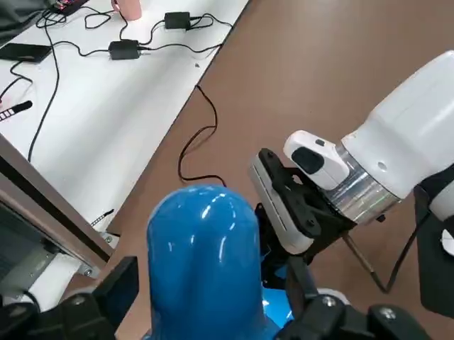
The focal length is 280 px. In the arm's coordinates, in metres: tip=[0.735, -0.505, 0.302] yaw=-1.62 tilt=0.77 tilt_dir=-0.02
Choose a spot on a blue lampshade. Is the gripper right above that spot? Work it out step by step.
Blue lampshade: pixel (204, 262)
Going straight down, the gripper lands at: (213, 262)
Error right in the image ≈ 0.000 m
Error up in the image ≈ -0.013 m
Image right, in the arm's axes = (cos(yaw), sin(yaw)) = (cos(-1.62), sin(-1.62)) = (-0.049, -0.999)
Image up, in the arm's axes = (-sin(yaw), cos(yaw)) = (0.999, -0.049)
Move = error right × image right + error up × image up = 0.000 × (-0.049, -0.999) + (-0.013) × (0.999, -0.049) = (-0.013, 0.001) m
Goal = tip + move = (0.735, -0.505) + (-0.013, 0.001) = (0.722, -0.504) m
Length of the move = √((-0.013)² + 0.001²) = 0.013 m
Lined up (within 0.02 m)? 0.013 < 0.02, so yes
